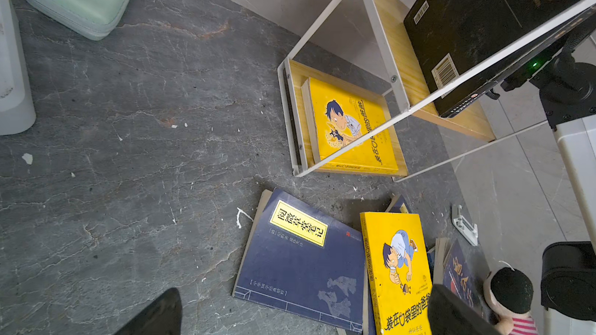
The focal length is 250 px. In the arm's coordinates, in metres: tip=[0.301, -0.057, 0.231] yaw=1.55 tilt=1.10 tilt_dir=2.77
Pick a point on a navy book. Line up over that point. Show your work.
Navy book: pixel (300, 273)
Where the gripper would land: (180, 315)
Error right in the picture ≈ 0.135 m
Error up in the picture ≈ 0.044 m
Picture right, in the arm's axes = (cos(yaw), sin(yaw)) = (cos(1.55), sin(1.55)) = (0.021, 1.000)
Picture up, in the arm's axes = (-sin(yaw), cos(yaw)) = (-1.000, 0.021)
Move = error right × picture right + error up × picture up = 0.135 × (0.021, 1.000) + 0.044 × (-1.000, 0.021) = (-0.041, 0.136) m
Target = tip + move = (0.301, -0.057) + (-0.041, 0.136) = (0.260, 0.079) m
Distance to move = √((-0.041)² + 0.136²) = 0.142 m
Lined up before moving (within 0.02 m)? 0.142 ≥ 0.02, so no
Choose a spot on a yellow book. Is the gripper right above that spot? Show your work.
Yellow book: pixel (396, 258)
Where the gripper would land: (180, 315)
Error right in the picture ≈ 0.316 m
Error up in the picture ≈ 0.076 m
Picture right, in the arm's axes = (cos(yaw), sin(yaw)) = (cos(1.55), sin(1.55)) = (0.021, 1.000)
Picture up, in the arm's axes = (-sin(yaw), cos(yaw)) = (-1.000, 0.021)
Move = error right × picture right + error up × picture up = 0.316 × (0.021, 1.000) + 0.076 × (-1.000, 0.021) = (-0.069, 0.318) m
Target = tip + move = (0.301, -0.057) + (-0.069, 0.318) = (0.232, 0.261) m
Distance to move = √((-0.069)² + 0.318²) = 0.325 m
Lined up (within 0.02 m)? 0.325 ≥ 0.02, so no
